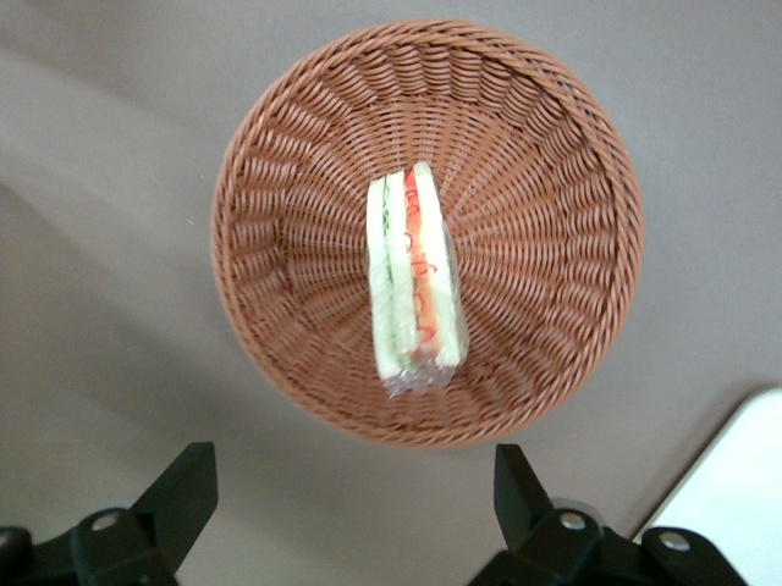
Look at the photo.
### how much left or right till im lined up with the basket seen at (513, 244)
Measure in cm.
right: 10.1 cm

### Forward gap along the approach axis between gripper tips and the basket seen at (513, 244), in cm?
19.9 cm

